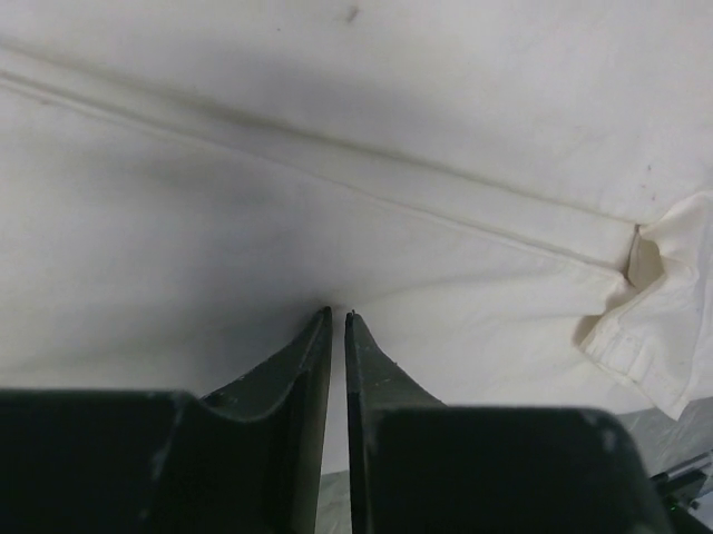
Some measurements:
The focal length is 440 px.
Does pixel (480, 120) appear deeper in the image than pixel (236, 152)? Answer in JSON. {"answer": true}
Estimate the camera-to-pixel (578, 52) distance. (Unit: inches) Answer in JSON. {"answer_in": 6.3}
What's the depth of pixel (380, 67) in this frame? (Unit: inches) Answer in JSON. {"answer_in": 5.0}
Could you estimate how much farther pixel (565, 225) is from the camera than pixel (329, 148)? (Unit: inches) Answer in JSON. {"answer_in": 2.5}
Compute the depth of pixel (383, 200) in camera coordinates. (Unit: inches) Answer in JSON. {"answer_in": 5.6}
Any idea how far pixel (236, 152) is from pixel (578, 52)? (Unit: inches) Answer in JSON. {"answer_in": 5.2}
